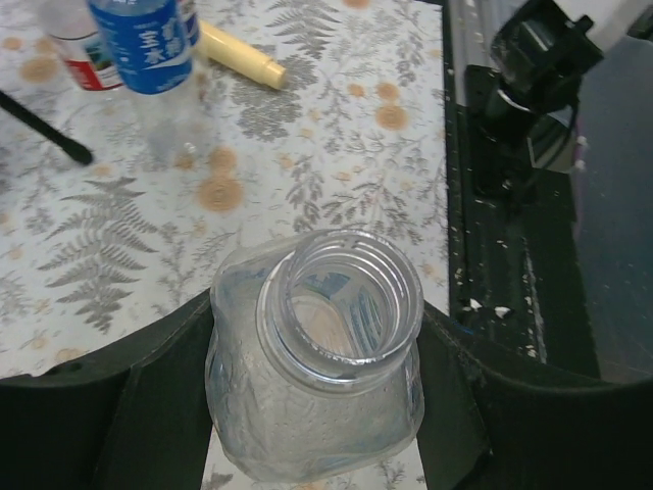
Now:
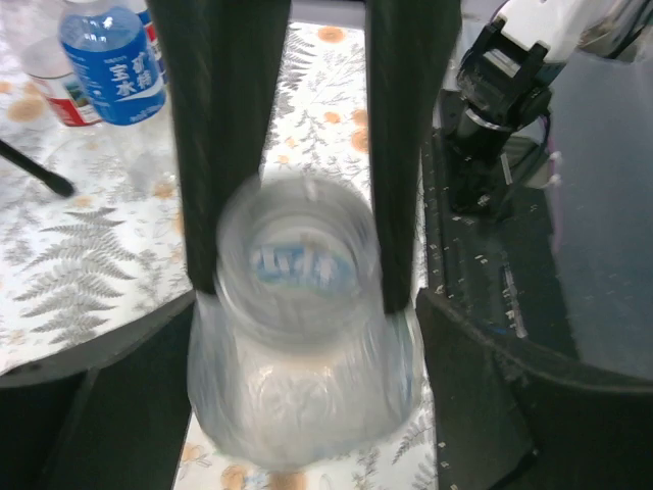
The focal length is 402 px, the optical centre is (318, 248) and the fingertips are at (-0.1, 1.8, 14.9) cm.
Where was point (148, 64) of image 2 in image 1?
[178, 31]
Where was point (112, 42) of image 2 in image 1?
[143, 6]
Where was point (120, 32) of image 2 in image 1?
out of view
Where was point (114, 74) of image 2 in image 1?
[144, 40]
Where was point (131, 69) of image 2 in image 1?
[160, 36]
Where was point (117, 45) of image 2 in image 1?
[148, 10]
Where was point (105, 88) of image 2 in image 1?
[133, 55]
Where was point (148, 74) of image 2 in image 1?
[178, 41]
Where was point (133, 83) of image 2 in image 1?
[162, 50]
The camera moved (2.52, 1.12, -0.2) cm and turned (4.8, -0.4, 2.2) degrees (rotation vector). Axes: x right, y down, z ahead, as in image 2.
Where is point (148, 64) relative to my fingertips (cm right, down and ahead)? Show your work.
Same point in image 1: (178, 31)
Lens distortion: small
With the camera's turn undone = (178, 31) rotated by (-4.8, 0.4, -2.2) degrees = (179, 78)
Disparity in x = 179 − 148 = 31 px
Pixels from centre = 179 − 318 = -139 px
Depth = (focal length × move right − pixels from centre × move ahead) / disparity = (402 × 2.52 − (-139) × (-0.2)) / 31 = (1013.04 − 27.8) / 31 = 985.24 / 31 = 31.8 cm
Right of the camera ≈ -13.6 cm
Down from the camera ≈ -14.7 cm
Offset = (right, down, depth) − fingertips = (-13.6, -14.7, 31.8) − (-0.1, 1.8, 14.9) = (-13.5, -16.5, 16.9) cm
Between the fingers? no
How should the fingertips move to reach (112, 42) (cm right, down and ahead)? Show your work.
Same point in image 1: (143, 6)
Lens distortion: small
With the camera's turn undone = (143, 6) rotated by (-4.8, 0.4, -2.2) degrees = (146, 57)
Disparity in x = 146 − 112 = 34 px
Pixels from centre = 146 − 318 = -172 px
Depth = (focal length × move right − pixels from centre × move ahead) / disparity = (402 × 2.52 − (-172) × (-0.2)) / 34 = (1013.04 − 34.4) / 34 = 978.64 / 34 = 28.8 cm
Right of the camera ≈ -15.0 cm
Down from the camera ≈ -15.1 cm
Offset = (right, down, depth) − fingertips = (-15.0, -15.1, 28.8) − (-0.1, 1.8, 14.9) = (-14.9, -16.9, 13.9) cm
Between the fingers? no
